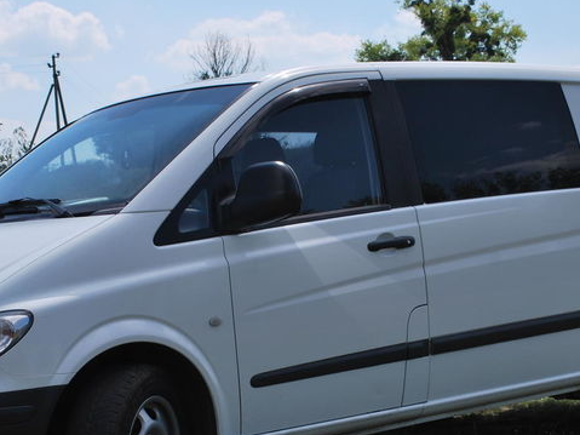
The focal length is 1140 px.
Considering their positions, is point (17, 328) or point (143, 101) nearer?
point (17, 328)

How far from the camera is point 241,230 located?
4.92m

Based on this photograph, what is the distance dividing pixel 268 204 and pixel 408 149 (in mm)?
1060

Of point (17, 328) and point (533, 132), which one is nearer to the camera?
point (17, 328)

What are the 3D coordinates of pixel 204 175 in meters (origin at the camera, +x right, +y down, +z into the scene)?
(-0.37, -0.18, 4.93)

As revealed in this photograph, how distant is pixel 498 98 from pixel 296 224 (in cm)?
163

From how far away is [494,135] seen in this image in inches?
235

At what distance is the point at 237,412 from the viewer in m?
4.86

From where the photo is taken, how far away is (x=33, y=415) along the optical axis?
14.0ft

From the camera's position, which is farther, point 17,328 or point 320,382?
point 320,382

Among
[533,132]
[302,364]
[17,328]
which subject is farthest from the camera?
[533,132]

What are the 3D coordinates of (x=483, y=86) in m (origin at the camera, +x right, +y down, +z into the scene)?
(1.03, -0.70, 6.07)

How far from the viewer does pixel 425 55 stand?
190 feet

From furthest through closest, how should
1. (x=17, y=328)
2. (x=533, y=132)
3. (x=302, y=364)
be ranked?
1. (x=533, y=132)
2. (x=302, y=364)
3. (x=17, y=328)

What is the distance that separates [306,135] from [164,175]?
81 centimetres

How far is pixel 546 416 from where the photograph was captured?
731cm

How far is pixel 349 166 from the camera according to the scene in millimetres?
5413

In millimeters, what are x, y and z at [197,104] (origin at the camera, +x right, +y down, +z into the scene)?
(-428, -524, 5334)

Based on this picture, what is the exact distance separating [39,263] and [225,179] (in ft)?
3.08

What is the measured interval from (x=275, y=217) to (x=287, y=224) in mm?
180

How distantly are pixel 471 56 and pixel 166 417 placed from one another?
54.8m

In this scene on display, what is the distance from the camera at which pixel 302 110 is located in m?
5.36

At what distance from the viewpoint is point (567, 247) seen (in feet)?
19.8
